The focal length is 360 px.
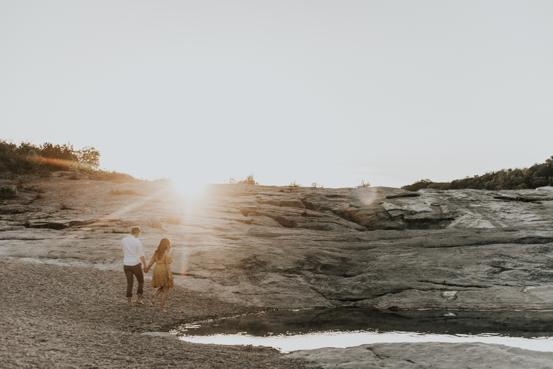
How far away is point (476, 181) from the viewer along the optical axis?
5103 cm

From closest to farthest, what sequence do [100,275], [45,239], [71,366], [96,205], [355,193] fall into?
[71,366] < [100,275] < [45,239] < [96,205] < [355,193]

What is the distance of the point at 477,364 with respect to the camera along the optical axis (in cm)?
693

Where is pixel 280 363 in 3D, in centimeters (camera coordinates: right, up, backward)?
(8, -347, -707)

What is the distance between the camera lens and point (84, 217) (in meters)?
21.7

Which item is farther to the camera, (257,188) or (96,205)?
(257,188)

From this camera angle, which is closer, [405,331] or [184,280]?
[405,331]

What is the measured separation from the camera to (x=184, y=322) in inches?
418

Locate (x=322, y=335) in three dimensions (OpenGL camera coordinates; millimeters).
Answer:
(1215, -3968, -9570)

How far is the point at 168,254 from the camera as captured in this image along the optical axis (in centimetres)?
1148

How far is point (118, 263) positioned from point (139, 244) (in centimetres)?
508

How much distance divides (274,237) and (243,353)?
43.6ft

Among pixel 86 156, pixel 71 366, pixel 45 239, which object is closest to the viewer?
pixel 71 366

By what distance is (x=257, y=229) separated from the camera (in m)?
22.1

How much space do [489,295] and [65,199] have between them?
1005 inches

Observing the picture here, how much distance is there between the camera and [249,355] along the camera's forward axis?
748cm

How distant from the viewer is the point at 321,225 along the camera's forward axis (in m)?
25.4

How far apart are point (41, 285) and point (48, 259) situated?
12.2 feet

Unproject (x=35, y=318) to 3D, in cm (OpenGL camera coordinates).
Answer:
(-598, -332, -903)

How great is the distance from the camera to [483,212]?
82.7ft

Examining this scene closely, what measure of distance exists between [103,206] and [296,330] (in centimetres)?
1875

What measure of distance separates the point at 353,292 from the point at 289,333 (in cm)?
554

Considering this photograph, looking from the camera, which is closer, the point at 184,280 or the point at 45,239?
the point at 184,280
